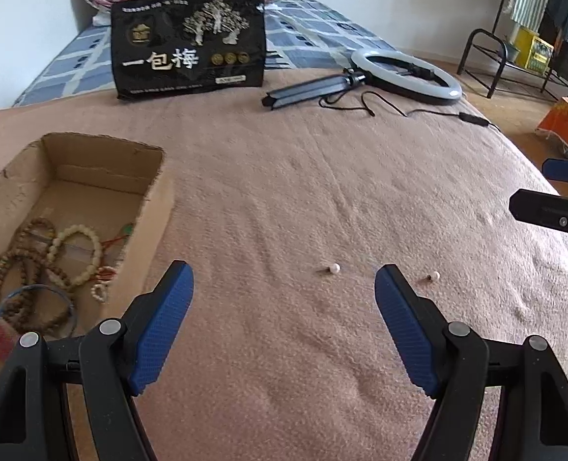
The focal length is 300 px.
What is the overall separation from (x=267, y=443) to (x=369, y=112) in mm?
432

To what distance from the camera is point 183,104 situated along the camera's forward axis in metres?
0.389

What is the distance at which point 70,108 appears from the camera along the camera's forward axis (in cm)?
35.7

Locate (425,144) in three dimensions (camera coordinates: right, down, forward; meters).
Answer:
(0.205, -0.118, 0.391)

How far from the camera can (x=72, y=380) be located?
0.062 metres

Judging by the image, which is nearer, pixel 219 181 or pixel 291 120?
pixel 219 181

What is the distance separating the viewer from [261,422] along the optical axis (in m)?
0.173

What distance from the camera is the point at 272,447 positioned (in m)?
0.163

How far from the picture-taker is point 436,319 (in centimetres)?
8.0

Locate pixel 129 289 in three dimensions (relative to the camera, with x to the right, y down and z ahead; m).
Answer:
(-0.105, 0.044, 0.187)

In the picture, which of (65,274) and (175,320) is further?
(65,274)

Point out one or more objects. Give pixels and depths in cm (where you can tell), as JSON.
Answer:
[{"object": "clothes rack", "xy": [541, 1]}, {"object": "ring light", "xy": [406, 75]}, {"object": "open cardboard box", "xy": [153, 193], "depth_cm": 20.3}, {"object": "black snack bag", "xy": [188, 45], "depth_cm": 36.2}]

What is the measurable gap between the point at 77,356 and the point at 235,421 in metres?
0.141

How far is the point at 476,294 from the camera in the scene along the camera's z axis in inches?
9.59

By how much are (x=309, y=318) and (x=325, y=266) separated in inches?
2.00

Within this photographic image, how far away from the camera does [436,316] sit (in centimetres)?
8.1

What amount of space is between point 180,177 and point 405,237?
23.6 cm

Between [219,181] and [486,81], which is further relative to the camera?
[486,81]
